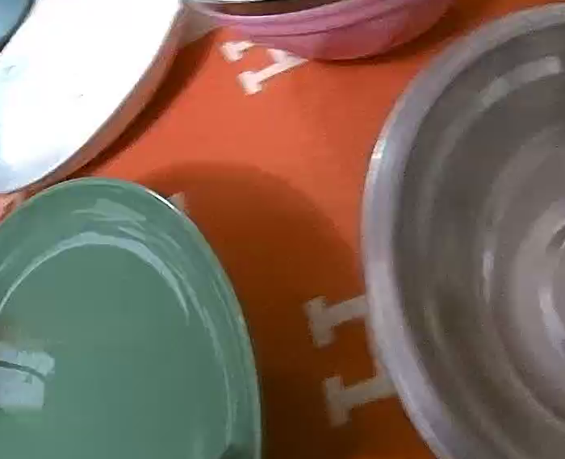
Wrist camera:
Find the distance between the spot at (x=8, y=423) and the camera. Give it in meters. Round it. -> Close to 0.16 meters.
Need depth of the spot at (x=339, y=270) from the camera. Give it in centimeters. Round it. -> Looks like 17 centimeters.
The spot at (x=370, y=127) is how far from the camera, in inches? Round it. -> 7 inches from the camera.
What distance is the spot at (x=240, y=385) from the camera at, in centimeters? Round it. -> Around 12 centimeters.
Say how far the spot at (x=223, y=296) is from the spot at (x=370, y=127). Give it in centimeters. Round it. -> They're about 10 centimeters apart.
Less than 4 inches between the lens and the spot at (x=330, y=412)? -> No.
